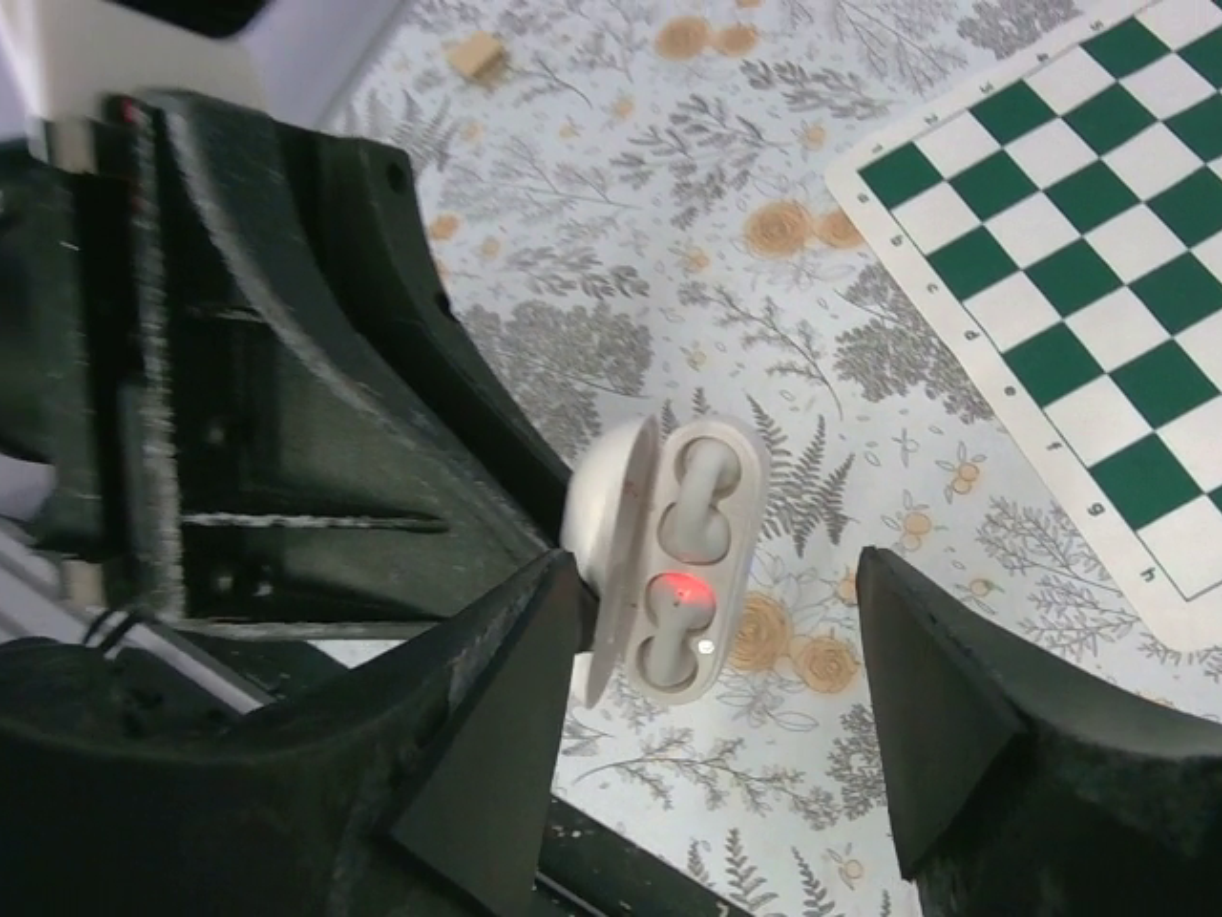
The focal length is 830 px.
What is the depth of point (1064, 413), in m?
0.410
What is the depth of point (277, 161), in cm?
15.7
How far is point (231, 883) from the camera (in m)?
0.052
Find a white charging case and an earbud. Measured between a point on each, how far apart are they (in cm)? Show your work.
White charging case: pixel (631, 469), depth ≈ 16.3 cm
Earbud: pixel (680, 600), depth ≈ 17.9 cm
Gap in the image plane ≈ 3.0 cm
Depth gap = 17.9 - 16.3 = 1.6 cm
Distance = √(gap in the image plane² + depth gap²) = √(3.0² + 1.6²) = 3.4 cm
